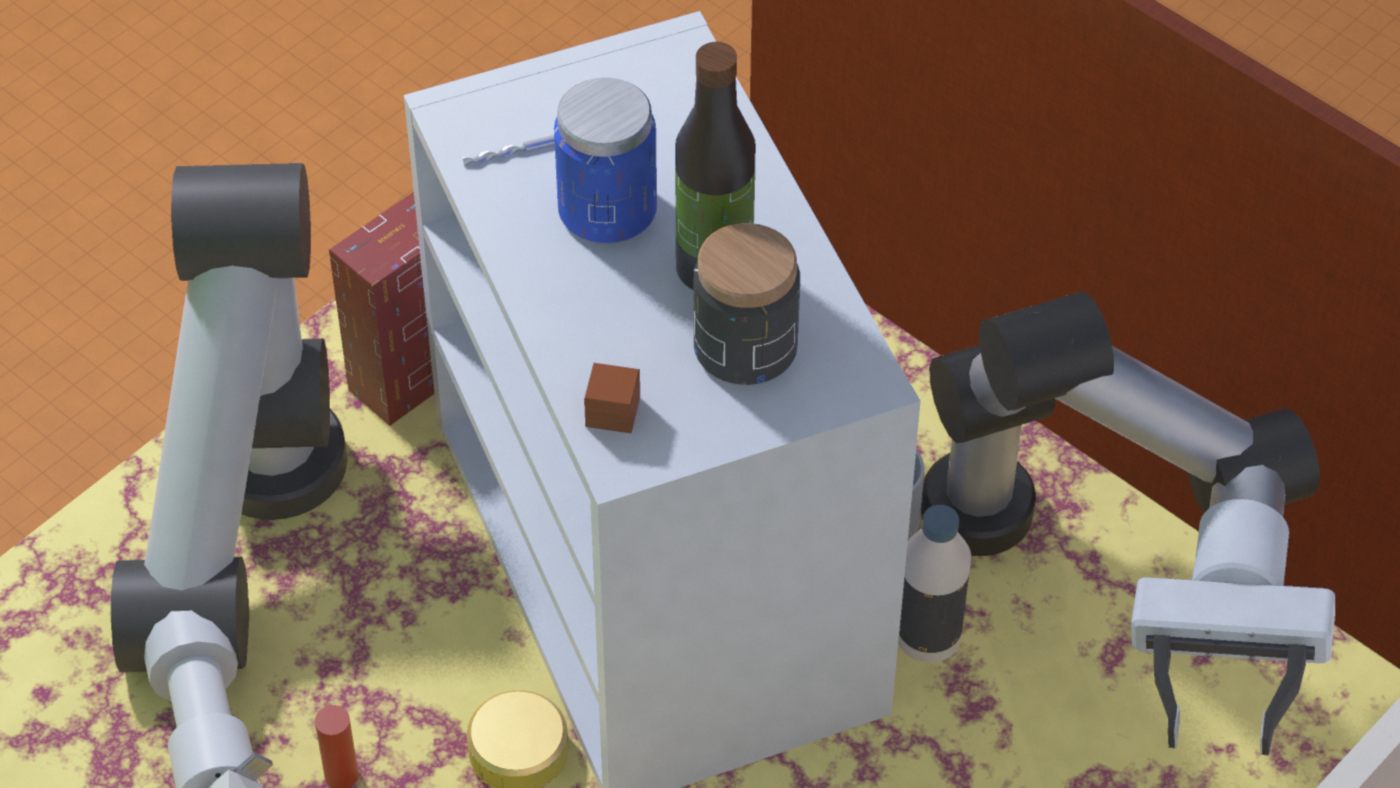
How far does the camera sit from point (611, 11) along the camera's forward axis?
4.212 metres

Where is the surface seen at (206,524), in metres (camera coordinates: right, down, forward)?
(-0.418, 0.111, 2.658)

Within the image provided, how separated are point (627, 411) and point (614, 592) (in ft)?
0.519

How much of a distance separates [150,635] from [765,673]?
1.734 ft

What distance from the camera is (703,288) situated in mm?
2305

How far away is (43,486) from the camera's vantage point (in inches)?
146.42

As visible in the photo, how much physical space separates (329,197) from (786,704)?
1.577 m

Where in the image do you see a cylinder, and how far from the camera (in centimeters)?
(336, 746), 259.5 centimeters

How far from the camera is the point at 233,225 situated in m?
2.597

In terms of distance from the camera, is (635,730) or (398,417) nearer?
(635,730)

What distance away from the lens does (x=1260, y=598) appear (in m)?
2.474

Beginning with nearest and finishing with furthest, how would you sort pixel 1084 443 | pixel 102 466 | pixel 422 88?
pixel 1084 443 → pixel 102 466 → pixel 422 88

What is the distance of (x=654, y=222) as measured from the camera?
8.082ft

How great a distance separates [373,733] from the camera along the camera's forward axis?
2683 mm

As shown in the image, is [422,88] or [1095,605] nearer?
[1095,605]

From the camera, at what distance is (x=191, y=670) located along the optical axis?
103.53 inches

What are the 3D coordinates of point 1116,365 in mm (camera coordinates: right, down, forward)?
(335, -23, 2521)

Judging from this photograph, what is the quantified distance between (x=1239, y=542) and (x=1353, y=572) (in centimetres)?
71.4
